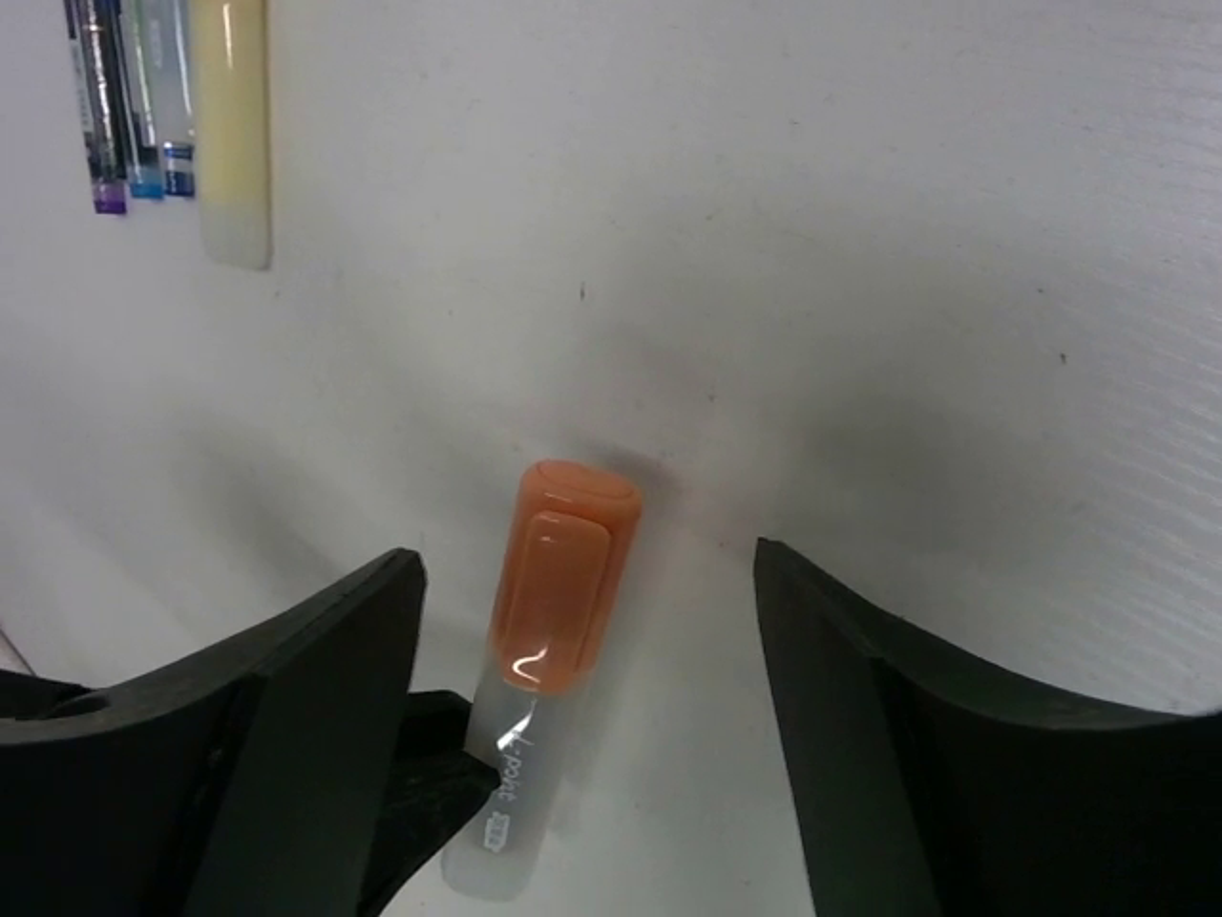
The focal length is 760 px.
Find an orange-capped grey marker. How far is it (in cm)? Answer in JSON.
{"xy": [575, 516], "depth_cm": 14.0}
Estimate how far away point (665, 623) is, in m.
0.18
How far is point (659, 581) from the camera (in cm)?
17.5
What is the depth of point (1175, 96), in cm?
10.4
